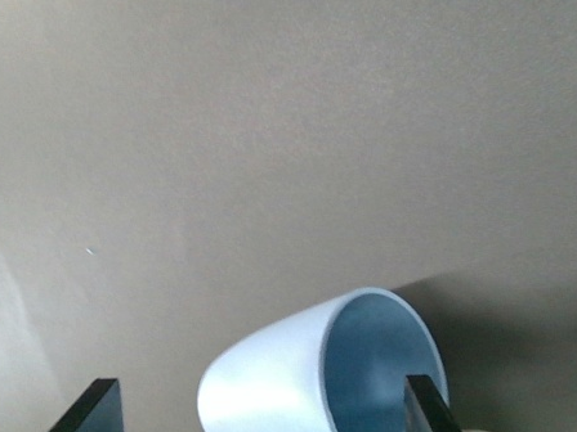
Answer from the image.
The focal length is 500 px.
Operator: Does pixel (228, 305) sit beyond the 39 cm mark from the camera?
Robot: Nope
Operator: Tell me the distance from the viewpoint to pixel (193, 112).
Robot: 28.4 cm
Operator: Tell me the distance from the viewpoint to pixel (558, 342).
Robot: 19.5 cm
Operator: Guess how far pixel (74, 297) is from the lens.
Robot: 40.7 cm
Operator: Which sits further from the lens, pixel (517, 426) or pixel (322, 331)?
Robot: Pixel (517, 426)
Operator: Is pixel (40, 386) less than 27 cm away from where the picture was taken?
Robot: Nope
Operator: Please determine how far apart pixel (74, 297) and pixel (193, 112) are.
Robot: 21.3 cm
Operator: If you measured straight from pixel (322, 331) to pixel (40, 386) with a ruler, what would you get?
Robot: 40.9 cm
